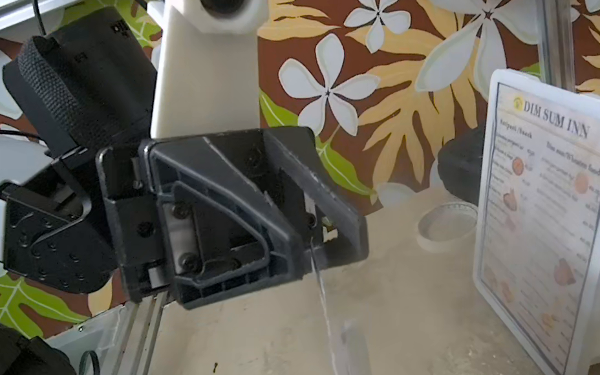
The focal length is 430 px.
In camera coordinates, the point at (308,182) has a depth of 17.5 centimetres.
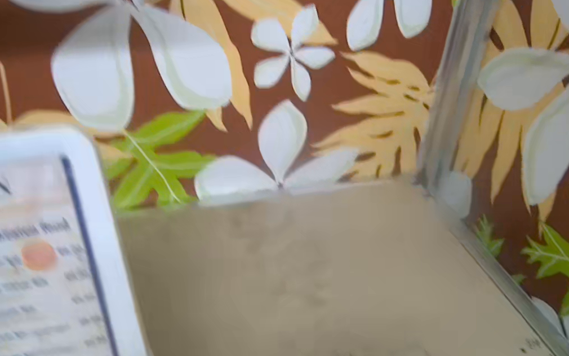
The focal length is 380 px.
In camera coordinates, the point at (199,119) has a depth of 46.5 centimetres.
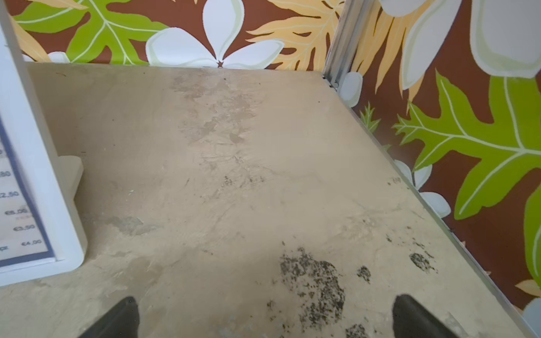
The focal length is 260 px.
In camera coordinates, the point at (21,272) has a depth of 16.2 centimetres.
